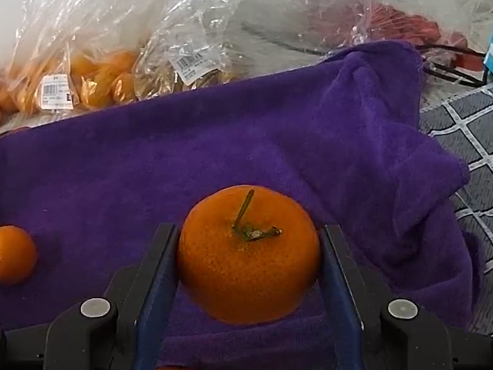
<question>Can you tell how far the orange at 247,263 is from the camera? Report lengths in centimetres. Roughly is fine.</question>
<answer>Roughly 10 centimetres.</answer>
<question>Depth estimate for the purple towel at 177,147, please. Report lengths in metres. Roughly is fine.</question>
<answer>Looks like 0.31 metres.</answer>
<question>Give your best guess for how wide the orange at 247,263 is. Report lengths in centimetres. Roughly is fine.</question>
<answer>4 centimetres or so.</answer>
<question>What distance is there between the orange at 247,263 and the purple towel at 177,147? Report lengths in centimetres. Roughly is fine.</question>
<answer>Around 22 centimetres.</answer>
